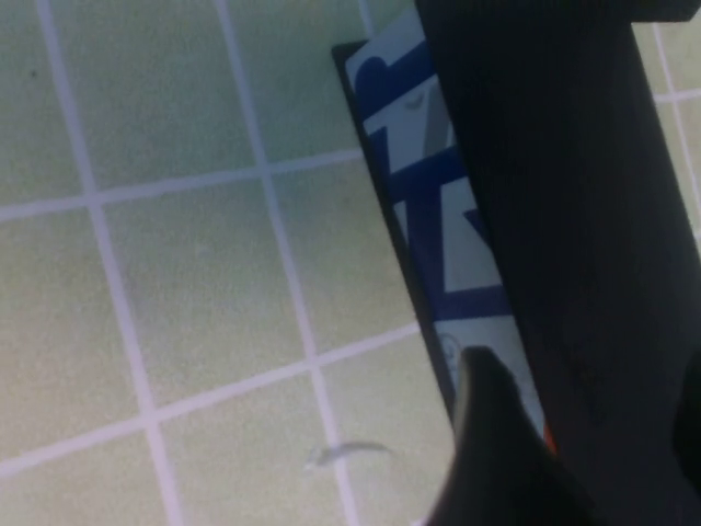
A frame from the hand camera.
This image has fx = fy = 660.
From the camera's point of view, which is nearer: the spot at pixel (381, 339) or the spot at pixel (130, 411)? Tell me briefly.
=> That's the spot at pixel (130, 411).
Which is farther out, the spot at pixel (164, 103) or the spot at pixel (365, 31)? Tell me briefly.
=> The spot at pixel (365, 31) lies farther out.
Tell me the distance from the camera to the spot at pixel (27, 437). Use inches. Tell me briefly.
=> It's roughly 5.5 inches from the lens.
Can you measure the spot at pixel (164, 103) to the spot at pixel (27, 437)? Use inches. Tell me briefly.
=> That's roughly 3.1 inches.
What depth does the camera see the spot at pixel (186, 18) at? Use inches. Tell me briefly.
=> 6.2 inches.
